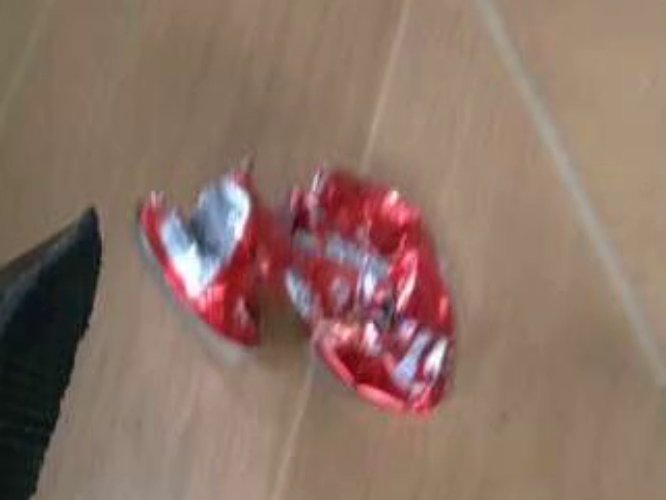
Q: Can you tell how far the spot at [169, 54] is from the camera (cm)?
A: Estimated at 28.4 cm.
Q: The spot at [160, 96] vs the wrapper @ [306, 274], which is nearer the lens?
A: The closer one is the wrapper @ [306, 274].
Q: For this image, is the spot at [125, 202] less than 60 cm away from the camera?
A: yes
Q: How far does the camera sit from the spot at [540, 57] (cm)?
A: Maybe 28.5 cm.
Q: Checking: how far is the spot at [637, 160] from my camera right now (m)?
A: It's roughly 0.276 m from the lens.
